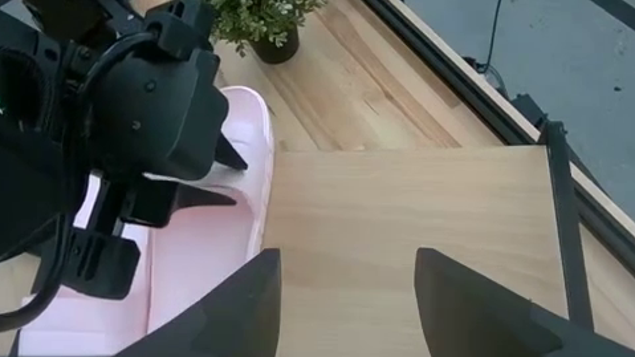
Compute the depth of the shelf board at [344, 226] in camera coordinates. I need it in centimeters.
about 35.1cm
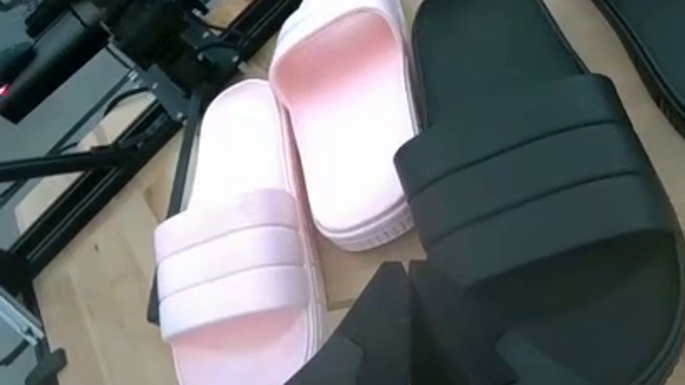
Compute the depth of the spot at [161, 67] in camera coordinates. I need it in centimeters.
about 72.7cm
